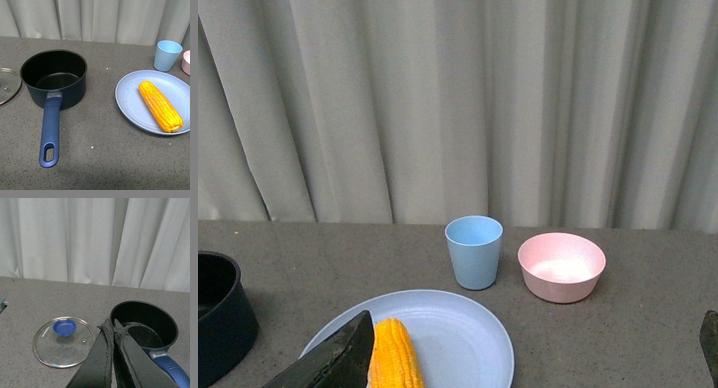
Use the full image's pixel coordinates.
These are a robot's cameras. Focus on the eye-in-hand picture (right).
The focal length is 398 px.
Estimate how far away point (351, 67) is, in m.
0.57
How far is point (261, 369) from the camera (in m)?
0.44
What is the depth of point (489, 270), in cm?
54.0
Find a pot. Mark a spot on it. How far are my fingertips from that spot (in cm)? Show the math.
Where the fingertips would meet: at (528, 321), depth ~ 10.0 cm
Pot: at (217, 336), depth ~ 40.7 cm
Forward = object depth - fingertip depth = 40.7 - 10.0 = 30.7 cm
Right of the fingertips ~ -29.8 cm
Down from the fingertips ~ 8.6 cm
Distance = sqrt(forward**2 + right**2 + down**2) = sqrt(30.7**2 + (-29.8)**2 + 8.6**2) = 43.6 cm
